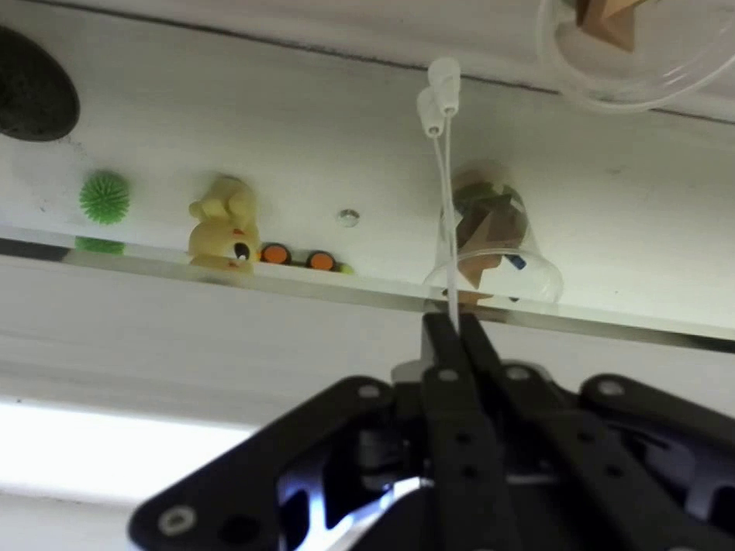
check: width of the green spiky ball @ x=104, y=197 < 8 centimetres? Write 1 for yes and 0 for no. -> 1
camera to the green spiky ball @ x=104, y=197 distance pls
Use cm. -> 45.3
